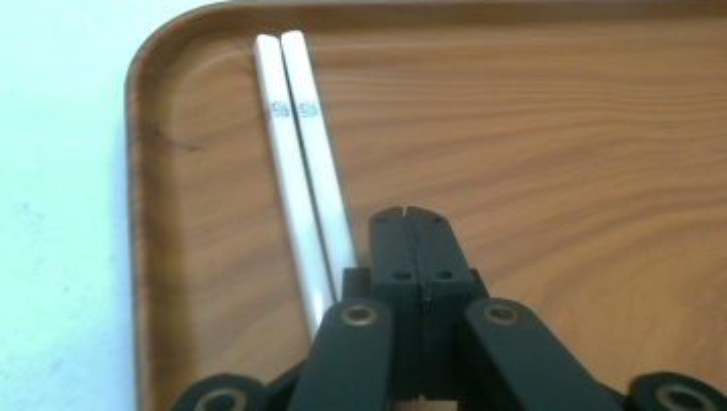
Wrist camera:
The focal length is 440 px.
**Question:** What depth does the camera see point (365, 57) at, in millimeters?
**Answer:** roughly 147 millimeters

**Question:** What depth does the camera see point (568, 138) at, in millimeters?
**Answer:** roughly 147 millimeters

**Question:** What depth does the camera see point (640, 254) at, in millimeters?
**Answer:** roughly 130 millimeters

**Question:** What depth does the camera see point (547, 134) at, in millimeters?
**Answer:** roughly 146 millimeters

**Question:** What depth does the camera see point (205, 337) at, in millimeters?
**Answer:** roughly 98 millimeters

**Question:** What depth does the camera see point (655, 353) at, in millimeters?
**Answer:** roughly 116 millimeters

